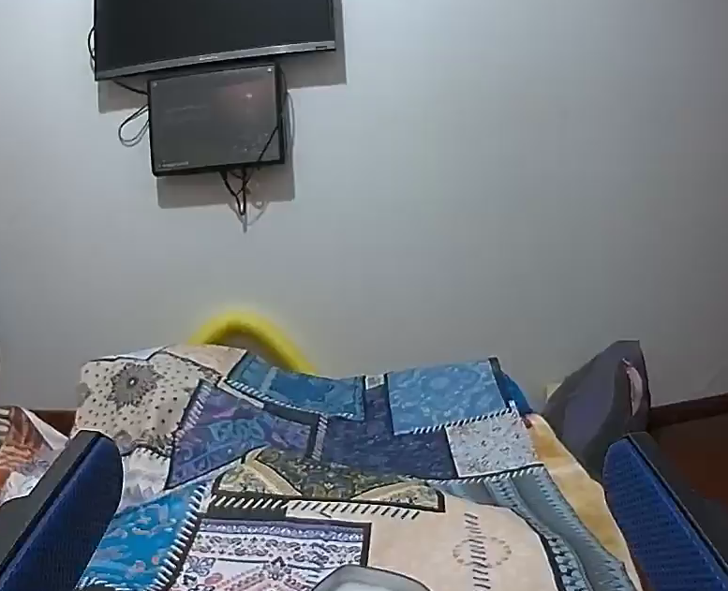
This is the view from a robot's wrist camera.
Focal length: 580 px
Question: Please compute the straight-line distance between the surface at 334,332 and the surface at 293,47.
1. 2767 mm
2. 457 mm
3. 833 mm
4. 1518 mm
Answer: 3

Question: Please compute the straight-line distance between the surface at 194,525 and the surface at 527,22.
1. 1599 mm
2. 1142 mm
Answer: 1

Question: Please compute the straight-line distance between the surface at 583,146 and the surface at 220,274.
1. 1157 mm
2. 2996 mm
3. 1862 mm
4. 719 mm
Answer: 1

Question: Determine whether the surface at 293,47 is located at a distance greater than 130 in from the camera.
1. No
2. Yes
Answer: 1

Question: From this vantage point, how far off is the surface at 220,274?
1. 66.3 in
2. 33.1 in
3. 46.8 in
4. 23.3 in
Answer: 1

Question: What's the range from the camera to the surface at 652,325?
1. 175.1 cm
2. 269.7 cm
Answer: 1

